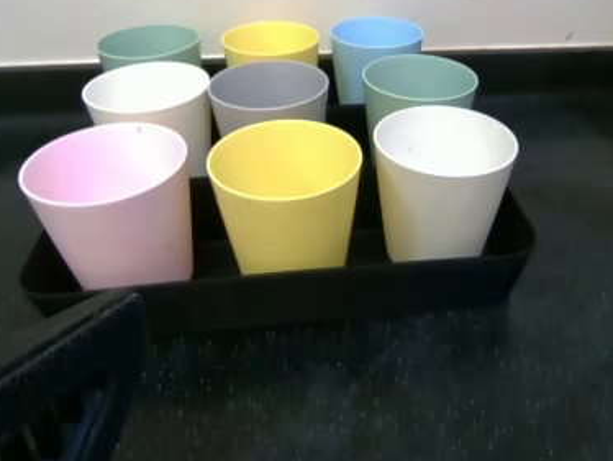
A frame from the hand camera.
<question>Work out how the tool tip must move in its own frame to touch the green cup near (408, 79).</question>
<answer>right by 0.8 centimeters, down by 3.9 centimeters, forward by 29.7 centimeters</answer>
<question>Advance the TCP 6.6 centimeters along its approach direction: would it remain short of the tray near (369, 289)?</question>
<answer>yes</answer>
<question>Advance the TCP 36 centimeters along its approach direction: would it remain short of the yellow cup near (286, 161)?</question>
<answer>no</answer>
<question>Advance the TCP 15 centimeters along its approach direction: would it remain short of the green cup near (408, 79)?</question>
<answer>yes</answer>
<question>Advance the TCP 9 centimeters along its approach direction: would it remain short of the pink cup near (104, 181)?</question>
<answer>yes</answer>
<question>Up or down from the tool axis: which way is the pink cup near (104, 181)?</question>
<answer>down</answer>
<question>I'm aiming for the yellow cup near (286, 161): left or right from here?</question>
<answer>left</answer>
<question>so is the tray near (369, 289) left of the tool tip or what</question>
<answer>yes</answer>
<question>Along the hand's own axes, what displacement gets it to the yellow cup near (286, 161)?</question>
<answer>left by 6.0 centimeters, down by 5.5 centimeters, forward by 19.3 centimeters</answer>
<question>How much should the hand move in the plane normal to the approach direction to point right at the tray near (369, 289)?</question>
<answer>left by 1.0 centimeters, down by 10.6 centimeters</answer>
